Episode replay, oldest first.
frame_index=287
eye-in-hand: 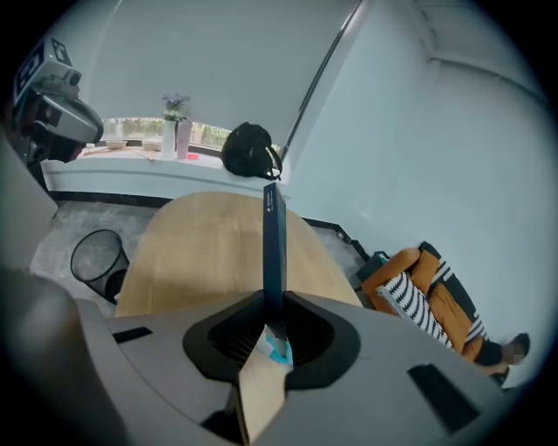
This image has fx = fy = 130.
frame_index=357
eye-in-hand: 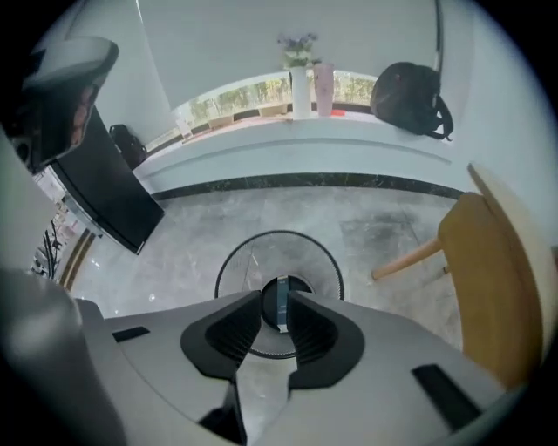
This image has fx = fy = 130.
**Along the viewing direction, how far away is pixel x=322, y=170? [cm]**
67.9 cm

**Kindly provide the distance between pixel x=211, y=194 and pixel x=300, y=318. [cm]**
100.2 cm

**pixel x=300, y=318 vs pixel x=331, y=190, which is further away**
Pixel x=331, y=190

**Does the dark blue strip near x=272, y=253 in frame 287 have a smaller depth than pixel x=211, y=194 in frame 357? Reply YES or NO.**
YES

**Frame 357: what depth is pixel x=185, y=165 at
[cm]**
71.5 cm

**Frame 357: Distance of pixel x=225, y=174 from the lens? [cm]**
77.1 cm

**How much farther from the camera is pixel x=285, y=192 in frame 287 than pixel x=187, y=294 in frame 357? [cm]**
59.5 cm

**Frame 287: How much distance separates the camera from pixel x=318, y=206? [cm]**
129.3 cm

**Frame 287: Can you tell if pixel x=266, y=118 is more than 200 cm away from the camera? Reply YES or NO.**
NO

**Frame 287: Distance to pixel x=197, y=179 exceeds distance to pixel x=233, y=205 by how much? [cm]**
36.6 cm

